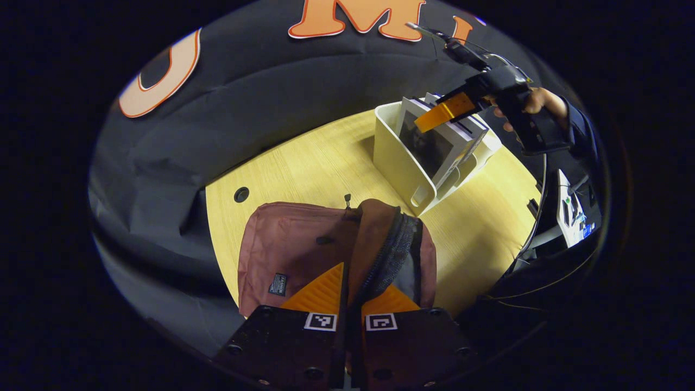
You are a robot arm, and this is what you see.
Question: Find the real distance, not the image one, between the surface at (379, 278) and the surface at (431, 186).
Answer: 23.9 cm

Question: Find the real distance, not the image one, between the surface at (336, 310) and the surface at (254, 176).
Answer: 49.4 cm

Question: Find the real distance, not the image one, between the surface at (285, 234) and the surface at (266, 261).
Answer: 7.1 cm

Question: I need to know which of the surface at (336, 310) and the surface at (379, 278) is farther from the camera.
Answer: the surface at (379, 278)

